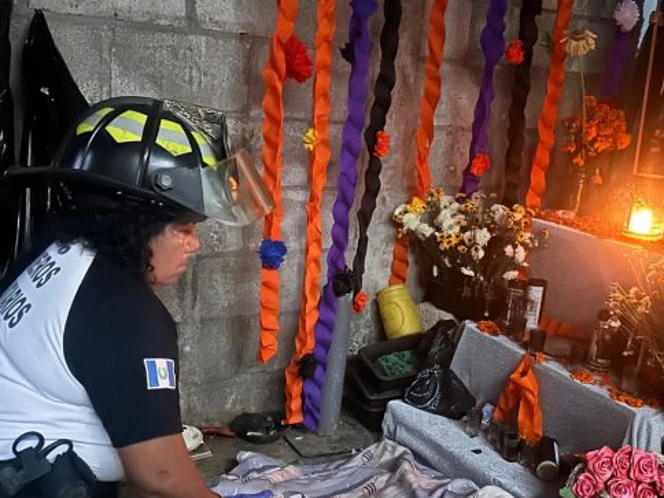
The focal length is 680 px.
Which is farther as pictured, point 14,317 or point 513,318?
point 513,318

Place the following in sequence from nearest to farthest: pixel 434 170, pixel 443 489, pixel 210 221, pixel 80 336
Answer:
pixel 80 336 < pixel 443 489 < pixel 210 221 < pixel 434 170

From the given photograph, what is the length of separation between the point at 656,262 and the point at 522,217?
0.78 metres

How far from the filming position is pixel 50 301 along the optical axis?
1.39 m

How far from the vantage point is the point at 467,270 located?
3.32 meters

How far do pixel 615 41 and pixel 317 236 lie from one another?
203 centimetres

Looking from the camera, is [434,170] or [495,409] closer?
[495,409]

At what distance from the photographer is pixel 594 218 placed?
10.9ft

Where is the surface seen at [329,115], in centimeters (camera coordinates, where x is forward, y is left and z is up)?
(325, 1, 63)

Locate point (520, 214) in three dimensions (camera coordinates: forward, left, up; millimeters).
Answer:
(3228, -908, 165)

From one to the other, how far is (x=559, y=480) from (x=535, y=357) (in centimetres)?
51

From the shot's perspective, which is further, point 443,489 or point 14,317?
point 443,489

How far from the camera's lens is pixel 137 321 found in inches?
54.1

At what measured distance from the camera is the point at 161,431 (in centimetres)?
136

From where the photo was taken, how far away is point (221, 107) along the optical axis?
2963 mm

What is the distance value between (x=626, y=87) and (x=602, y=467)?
7.33 ft

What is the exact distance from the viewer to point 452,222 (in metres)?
3.39

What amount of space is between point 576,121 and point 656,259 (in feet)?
3.80

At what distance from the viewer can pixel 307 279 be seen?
3164 mm

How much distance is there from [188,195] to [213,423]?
81.5 inches

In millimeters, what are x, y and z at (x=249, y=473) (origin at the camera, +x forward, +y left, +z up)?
(2798, 334, -913)

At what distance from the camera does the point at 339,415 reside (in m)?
3.40

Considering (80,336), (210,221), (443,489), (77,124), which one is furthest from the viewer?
(210,221)
